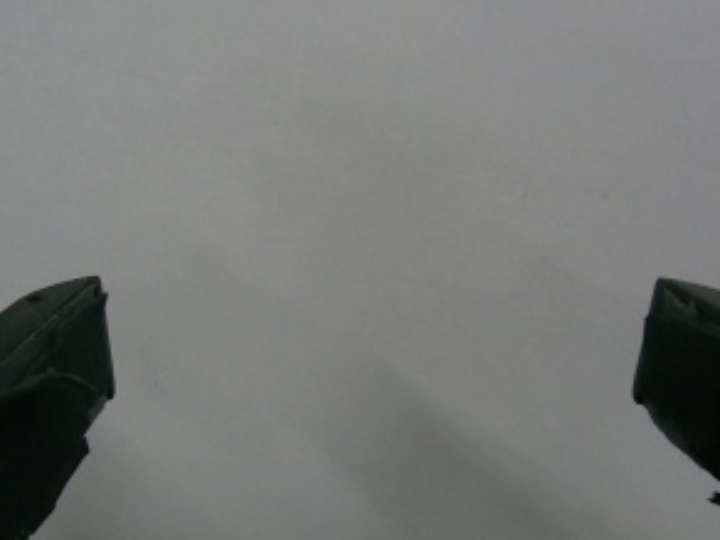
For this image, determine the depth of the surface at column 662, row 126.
195 millimeters

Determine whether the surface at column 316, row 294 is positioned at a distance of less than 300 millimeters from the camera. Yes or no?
Yes

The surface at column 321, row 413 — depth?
147 millimeters

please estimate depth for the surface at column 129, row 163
178 millimeters

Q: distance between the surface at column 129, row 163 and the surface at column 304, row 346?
89 millimeters

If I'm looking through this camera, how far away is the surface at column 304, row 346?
154 millimeters

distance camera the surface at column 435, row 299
163 millimeters

